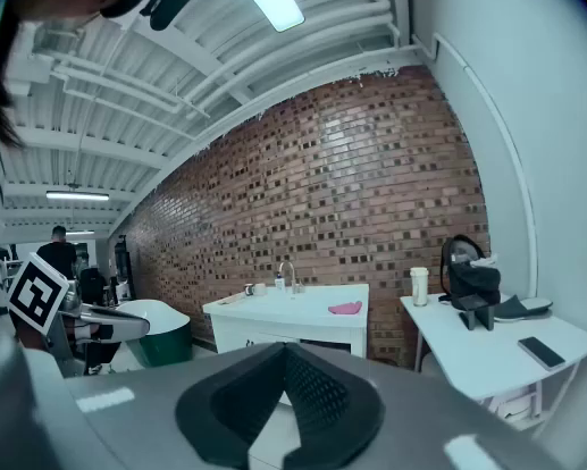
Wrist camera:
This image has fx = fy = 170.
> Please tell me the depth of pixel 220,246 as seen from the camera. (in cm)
Approximately 160.9 cm
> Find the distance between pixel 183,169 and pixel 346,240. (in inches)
Approximately 85.7 in
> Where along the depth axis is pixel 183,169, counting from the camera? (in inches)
Approximately 77.8 in
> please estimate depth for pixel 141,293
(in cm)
Approximately 260.4 cm
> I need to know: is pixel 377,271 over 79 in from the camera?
No
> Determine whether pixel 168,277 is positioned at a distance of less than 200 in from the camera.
Yes
